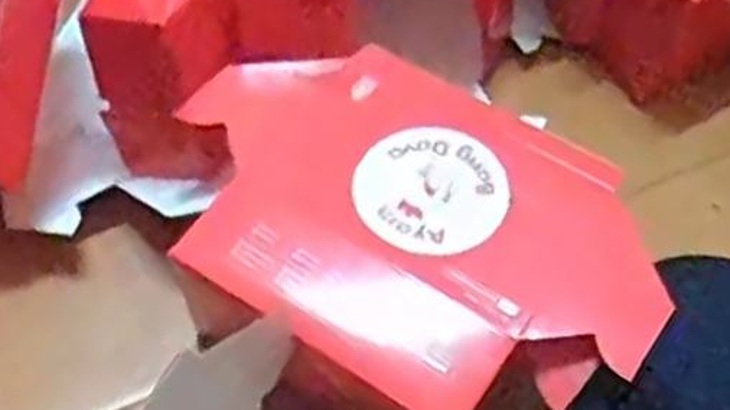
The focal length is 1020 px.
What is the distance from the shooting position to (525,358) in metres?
0.515

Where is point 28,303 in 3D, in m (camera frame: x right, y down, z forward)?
(-0.204, 0.060, 0.617)

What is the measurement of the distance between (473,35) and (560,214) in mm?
184

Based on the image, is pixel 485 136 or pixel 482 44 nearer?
pixel 485 136

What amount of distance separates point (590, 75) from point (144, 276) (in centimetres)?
36.1

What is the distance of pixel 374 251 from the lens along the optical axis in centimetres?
53.2

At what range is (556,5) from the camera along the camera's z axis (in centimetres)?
74.2

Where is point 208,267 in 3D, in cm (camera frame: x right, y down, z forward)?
(-8.2, 3.3, 53.3)

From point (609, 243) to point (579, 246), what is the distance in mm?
17

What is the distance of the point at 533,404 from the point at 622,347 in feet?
0.182

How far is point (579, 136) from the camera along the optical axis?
0.792 m

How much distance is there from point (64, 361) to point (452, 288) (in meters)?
0.251

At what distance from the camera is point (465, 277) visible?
0.524 m

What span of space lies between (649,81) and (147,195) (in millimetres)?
373

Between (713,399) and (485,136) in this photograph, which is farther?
(485,136)

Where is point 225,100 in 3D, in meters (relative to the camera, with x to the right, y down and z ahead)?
(-0.080, -0.060, 0.590)

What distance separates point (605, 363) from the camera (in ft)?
1.648

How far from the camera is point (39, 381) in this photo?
60.7cm

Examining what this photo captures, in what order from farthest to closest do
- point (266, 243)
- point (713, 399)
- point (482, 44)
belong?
1. point (482, 44)
2. point (266, 243)
3. point (713, 399)

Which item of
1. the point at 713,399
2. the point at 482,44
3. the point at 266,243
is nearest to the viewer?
the point at 713,399

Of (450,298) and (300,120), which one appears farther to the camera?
(300,120)

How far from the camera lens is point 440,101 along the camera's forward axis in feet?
1.929

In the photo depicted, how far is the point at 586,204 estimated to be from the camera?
555mm
